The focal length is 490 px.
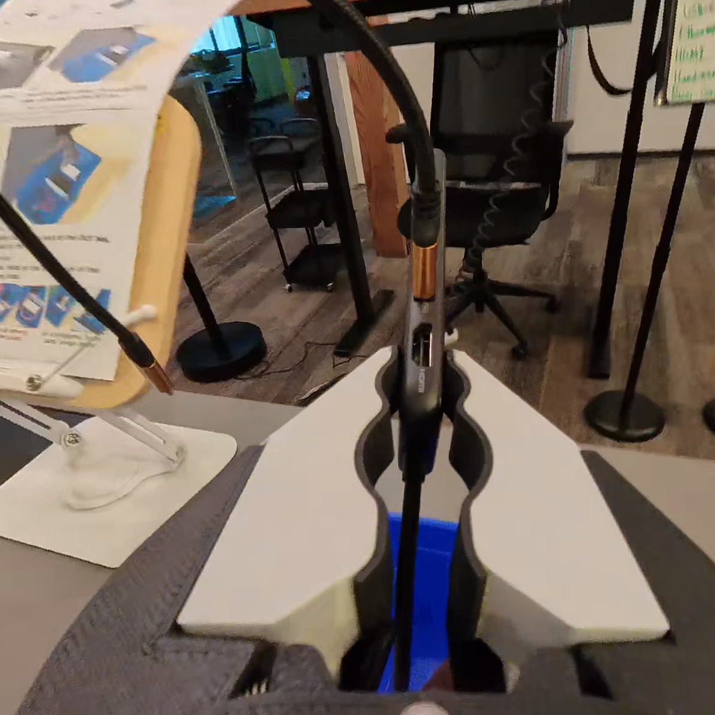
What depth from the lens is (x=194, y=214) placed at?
4039 mm

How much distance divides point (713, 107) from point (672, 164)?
17.37 inches

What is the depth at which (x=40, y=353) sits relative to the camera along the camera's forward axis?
38.0 centimetres

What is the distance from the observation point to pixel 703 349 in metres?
1.726

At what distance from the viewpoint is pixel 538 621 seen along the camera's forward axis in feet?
0.194

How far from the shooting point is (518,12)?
1.194m

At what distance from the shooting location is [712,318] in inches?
73.48

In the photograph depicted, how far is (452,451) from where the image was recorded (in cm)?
10.8

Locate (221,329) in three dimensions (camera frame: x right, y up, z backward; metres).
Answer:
(-0.596, 0.104, -2.354)

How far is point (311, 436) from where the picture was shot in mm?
98

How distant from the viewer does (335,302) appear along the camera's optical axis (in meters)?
2.563

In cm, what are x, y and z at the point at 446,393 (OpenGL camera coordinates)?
(2.4, -1.0, -12.4)

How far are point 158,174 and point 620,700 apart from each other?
40.6 centimetres

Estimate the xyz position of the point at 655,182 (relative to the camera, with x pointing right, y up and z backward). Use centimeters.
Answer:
(211.4, 121.0, -328.4)

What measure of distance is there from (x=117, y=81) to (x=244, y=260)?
292.0 centimetres
